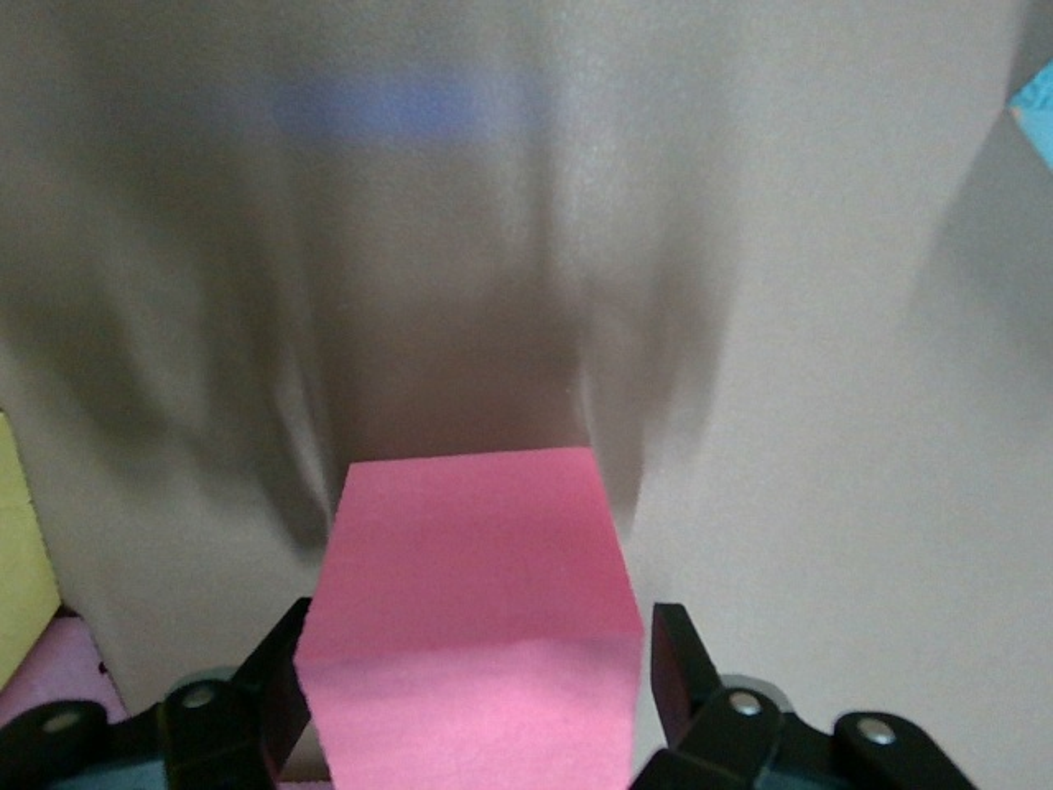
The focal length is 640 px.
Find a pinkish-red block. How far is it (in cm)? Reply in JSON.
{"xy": [469, 649], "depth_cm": 10.5}
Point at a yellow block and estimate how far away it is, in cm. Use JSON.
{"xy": [27, 576], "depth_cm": 15.2}
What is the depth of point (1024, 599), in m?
0.200
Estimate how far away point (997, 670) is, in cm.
21.6
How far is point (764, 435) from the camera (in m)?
0.161
